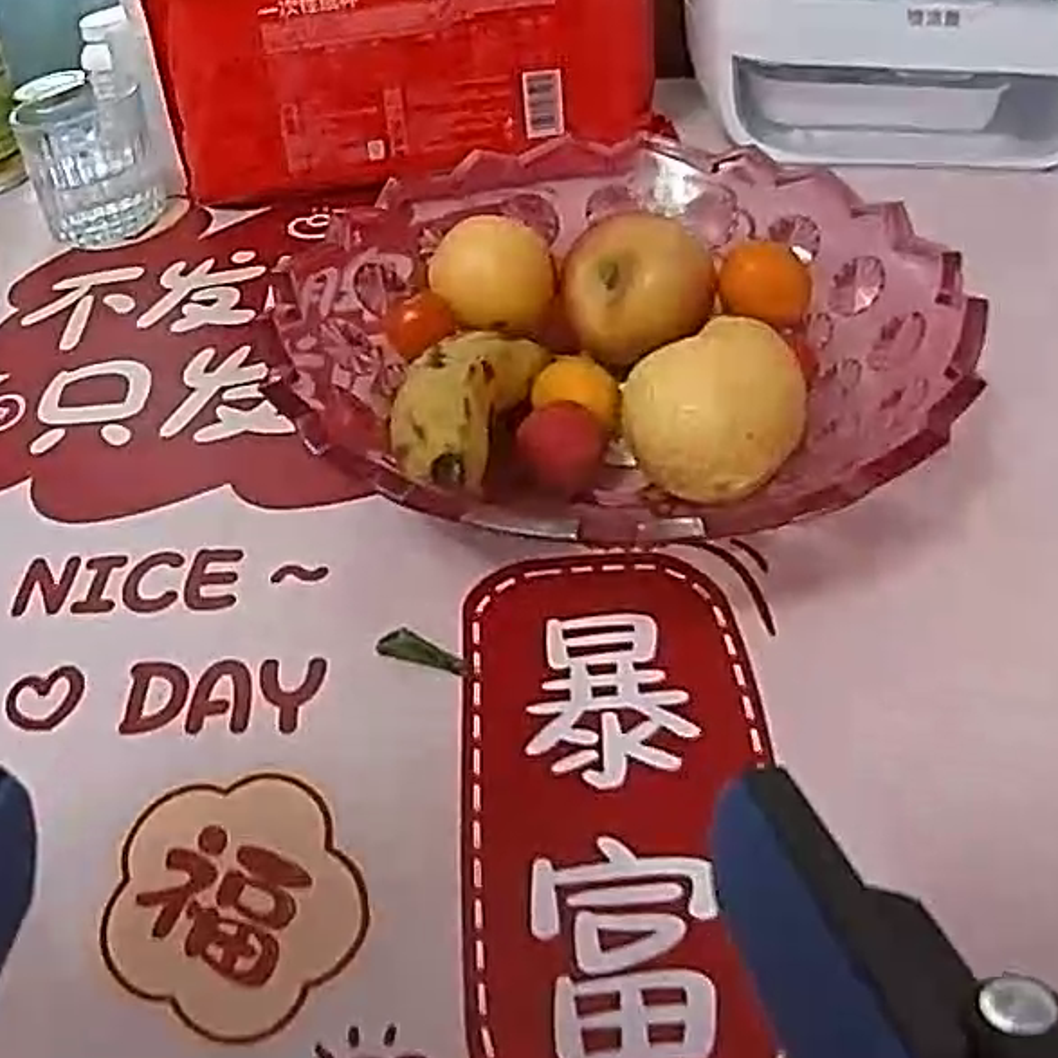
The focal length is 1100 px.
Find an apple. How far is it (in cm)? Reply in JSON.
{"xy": [642, 283], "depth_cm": 42.2}
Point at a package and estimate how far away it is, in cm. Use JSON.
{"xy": [363, 47], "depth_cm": 58.0}
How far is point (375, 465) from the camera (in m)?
0.344
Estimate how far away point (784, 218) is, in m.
0.462
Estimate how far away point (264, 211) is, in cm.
64.9
